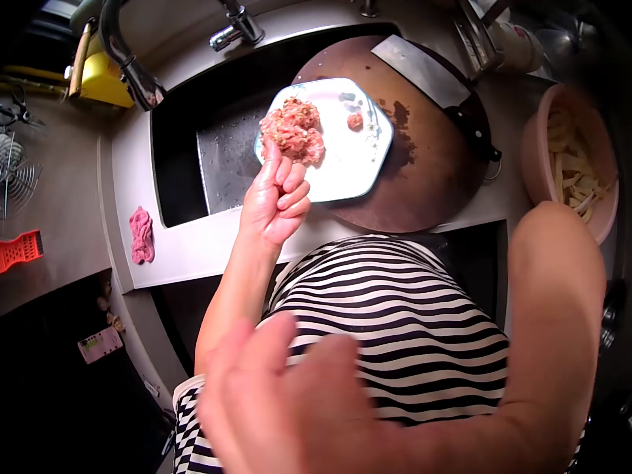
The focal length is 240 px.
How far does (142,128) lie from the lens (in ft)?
1.511

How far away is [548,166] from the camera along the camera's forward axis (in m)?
0.240

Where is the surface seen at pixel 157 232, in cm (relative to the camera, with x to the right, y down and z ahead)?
(-38.1, -1.5, 49.4)

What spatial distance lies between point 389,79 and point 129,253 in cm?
72.0

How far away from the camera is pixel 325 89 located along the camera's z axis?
33.9cm

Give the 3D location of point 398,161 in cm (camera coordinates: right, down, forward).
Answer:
(13.3, -12.4, 36.8)

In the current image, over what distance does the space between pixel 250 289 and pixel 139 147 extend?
1.667ft

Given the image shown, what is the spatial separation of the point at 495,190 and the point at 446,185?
0.418 ft

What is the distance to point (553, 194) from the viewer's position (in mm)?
243

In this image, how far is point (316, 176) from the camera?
0.377 m

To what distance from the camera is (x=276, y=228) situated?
270mm

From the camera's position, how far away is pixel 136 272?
1.726 feet

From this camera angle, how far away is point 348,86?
33.0 cm

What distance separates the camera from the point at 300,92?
342 mm

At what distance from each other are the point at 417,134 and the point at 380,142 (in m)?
0.075

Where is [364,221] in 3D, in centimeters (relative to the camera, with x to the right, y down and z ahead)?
(8.0, -2.5, 39.3)
